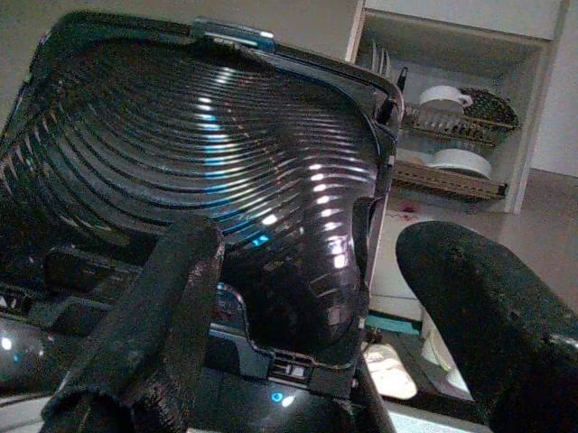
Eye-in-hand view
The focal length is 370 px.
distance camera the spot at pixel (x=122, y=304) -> 2.6 inches
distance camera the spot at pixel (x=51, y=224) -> 16.0 inches
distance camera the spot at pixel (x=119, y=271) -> 16.2 inches
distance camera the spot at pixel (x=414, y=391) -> 34.2 inches
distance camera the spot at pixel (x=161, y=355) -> 2.3 inches
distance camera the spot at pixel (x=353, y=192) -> 17.0 inches
